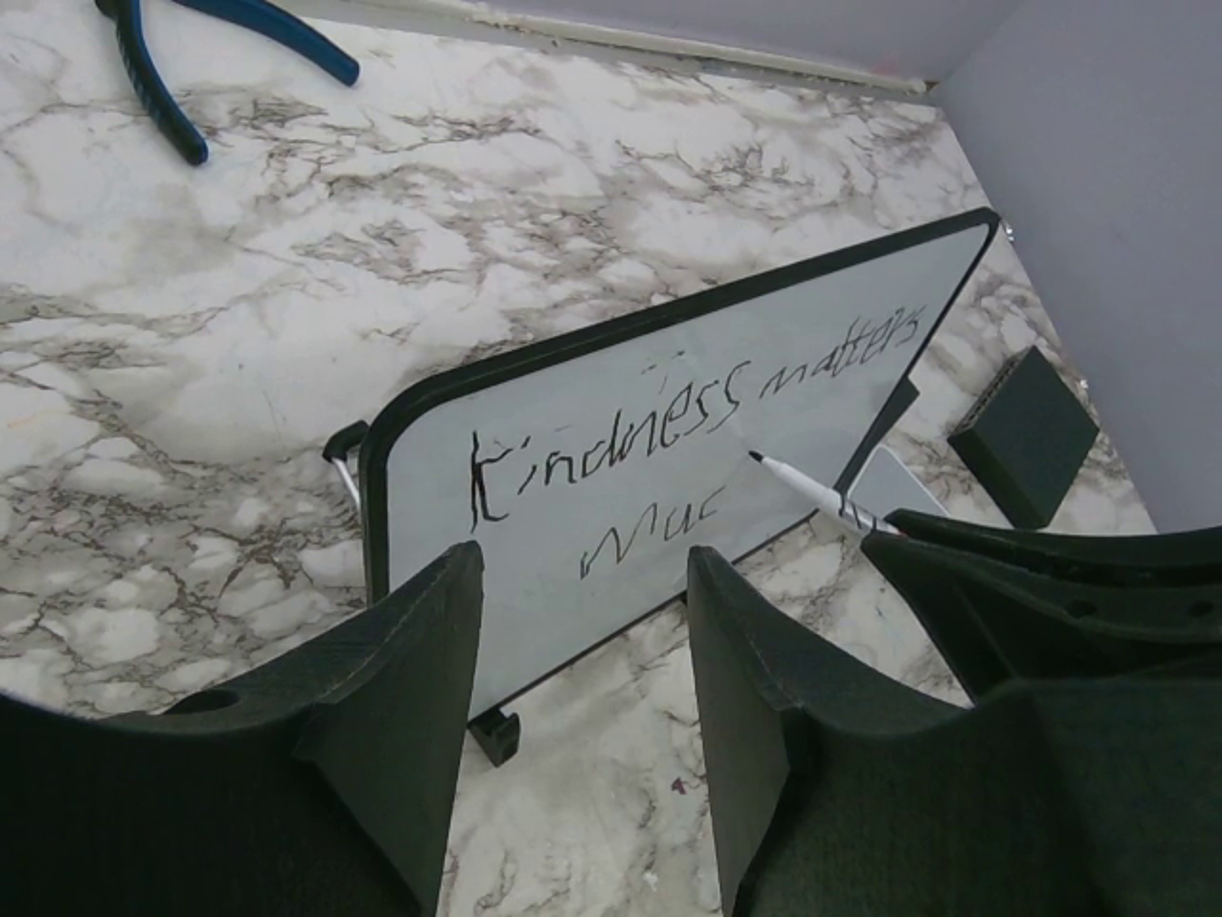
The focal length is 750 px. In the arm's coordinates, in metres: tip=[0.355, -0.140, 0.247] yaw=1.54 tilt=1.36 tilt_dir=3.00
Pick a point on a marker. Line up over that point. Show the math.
Marker: pixel (854, 520)
Where the gripper would land: (368, 711)
Gap right in the image ≈ 0.156 m
Gap up in the image ≈ 0.066 m
Image right, in the arm's axes = (cos(yaw), sin(yaw)) = (cos(1.54), sin(1.54)) = (0.031, 1.000)
Image up, in the arm's axes = (-sin(yaw), cos(yaw)) = (-1.000, 0.031)
Move = gap right · image right + gap up · image up = 0.156 · (0.031, 1.000) + 0.066 · (-1.000, 0.031) = (-0.061, 0.158) m
New position = tip + move = (0.355, -0.140) + (-0.061, 0.158) = (0.294, 0.018) m
Distance to move = √((-0.061)² + 0.158²) = 0.169 m
Lined up before moving (within 0.02 m)? 0.169 ≥ 0.02, so no
